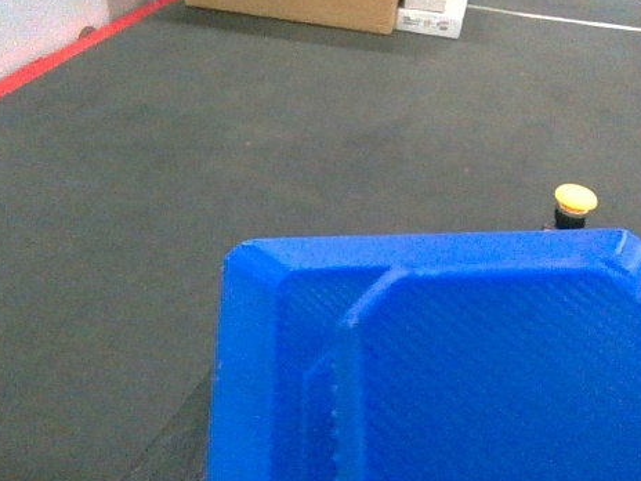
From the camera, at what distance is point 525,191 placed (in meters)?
0.673

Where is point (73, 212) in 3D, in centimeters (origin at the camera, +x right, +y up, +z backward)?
(-25.4, 3.0, -59.4)

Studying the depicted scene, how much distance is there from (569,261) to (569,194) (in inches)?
19.78

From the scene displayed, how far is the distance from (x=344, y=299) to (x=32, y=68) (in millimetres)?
1008

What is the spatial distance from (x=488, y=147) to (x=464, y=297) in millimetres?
756

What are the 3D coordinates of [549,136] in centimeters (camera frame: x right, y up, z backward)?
(34.3, 15.7, -81.1)

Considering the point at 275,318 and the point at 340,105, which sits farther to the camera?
the point at 340,105

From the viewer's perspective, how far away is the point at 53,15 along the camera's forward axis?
956mm

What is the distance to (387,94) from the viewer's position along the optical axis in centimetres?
89.7

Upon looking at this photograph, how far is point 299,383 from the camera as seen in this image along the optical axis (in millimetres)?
66

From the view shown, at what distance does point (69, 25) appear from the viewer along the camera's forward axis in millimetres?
1007

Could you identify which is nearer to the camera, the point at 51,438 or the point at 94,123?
the point at 51,438

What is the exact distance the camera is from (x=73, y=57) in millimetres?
947

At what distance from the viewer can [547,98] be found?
36.79 inches

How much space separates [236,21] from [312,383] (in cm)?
121.5

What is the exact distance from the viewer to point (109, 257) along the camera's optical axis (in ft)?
1.765

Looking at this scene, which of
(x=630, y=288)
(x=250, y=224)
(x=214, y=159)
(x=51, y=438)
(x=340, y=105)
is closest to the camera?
(x=630, y=288)

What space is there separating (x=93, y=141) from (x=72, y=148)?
0.029 m

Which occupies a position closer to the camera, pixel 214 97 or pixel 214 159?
pixel 214 159

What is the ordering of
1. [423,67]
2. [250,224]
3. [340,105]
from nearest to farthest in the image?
1. [250,224]
2. [340,105]
3. [423,67]

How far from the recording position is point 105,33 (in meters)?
1.058

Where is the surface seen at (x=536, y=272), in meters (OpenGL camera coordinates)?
(0.023, -0.004, -0.059)

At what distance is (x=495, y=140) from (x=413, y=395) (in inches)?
30.94
